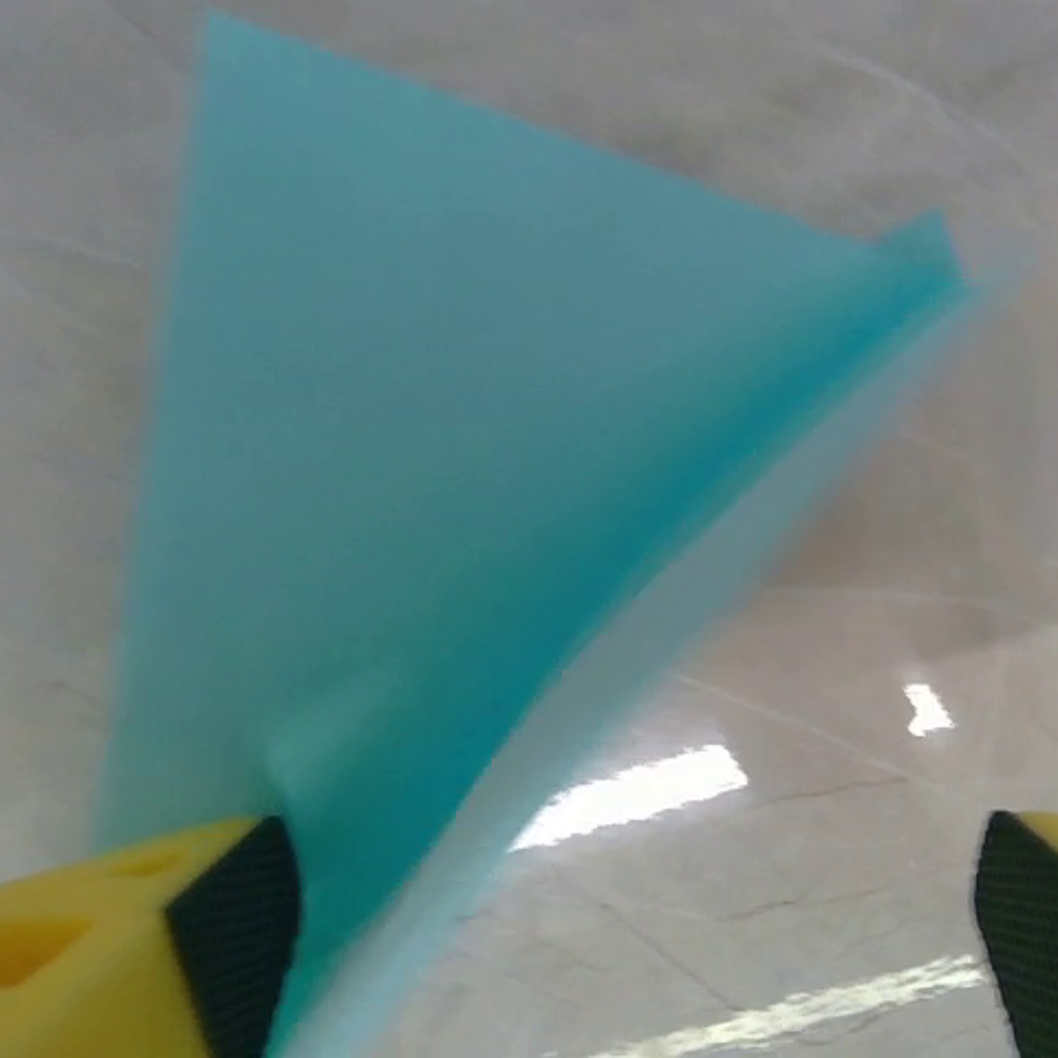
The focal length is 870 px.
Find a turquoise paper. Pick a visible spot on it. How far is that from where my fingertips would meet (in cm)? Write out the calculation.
Where the fingertips would meet: pixel (636, 858), depth ≈ 9.3 cm
Turquoise paper: pixel (479, 358), depth ≈ 9.4 cm
Forward = object depth - fingertip depth = 9.4 - 9.3 = 0.1 cm
Right of the fingertips ≈ -1.7 cm
Down from the fingertips ≈ -5.4 cm
Total distance = √(forward² + right² + down²) = √(0.1² + (-1.7)² + (-5.4)²) = 5.7 cm
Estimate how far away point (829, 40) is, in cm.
9.0
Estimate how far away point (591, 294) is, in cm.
9.4
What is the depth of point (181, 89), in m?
0.084
